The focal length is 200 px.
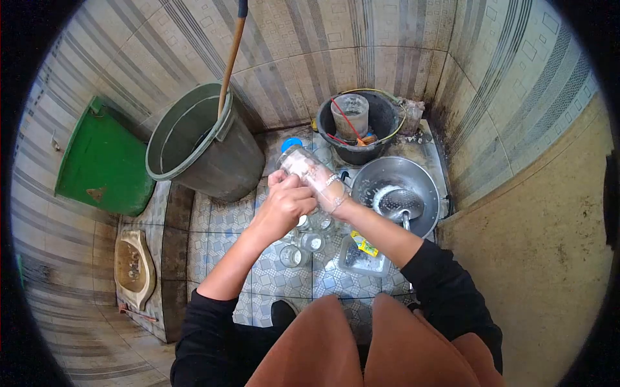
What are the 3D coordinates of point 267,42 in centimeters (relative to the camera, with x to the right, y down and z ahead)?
(-15.0, -49.2, 46.4)

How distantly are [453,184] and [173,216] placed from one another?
4.006ft

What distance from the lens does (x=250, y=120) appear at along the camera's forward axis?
0.808 metres

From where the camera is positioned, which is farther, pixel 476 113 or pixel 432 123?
pixel 432 123

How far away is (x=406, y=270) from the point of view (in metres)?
0.309

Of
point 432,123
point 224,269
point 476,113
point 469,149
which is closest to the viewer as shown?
point 224,269

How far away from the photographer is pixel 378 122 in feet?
2.403

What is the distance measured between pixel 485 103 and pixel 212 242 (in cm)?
114.2

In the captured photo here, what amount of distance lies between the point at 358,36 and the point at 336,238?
697mm

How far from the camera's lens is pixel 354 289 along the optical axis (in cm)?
64.6

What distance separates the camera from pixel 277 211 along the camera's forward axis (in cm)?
27.9

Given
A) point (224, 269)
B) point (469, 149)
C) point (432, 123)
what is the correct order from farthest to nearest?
1. point (432, 123)
2. point (469, 149)
3. point (224, 269)

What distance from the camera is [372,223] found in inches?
12.03

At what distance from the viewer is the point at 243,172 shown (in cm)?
72.1

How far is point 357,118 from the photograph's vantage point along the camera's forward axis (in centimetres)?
64.1

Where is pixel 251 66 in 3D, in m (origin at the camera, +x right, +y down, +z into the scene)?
(-0.225, -0.465, 0.555)

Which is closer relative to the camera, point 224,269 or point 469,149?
point 224,269

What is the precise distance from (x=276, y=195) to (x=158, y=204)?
849 mm

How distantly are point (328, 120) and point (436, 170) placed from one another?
492 mm

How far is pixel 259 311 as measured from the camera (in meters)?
0.683

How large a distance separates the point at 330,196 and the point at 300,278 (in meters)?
0.488

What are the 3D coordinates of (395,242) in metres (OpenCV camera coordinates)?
(0.130, 0.070, 0.298)

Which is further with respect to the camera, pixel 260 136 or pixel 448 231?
pixel 260 136
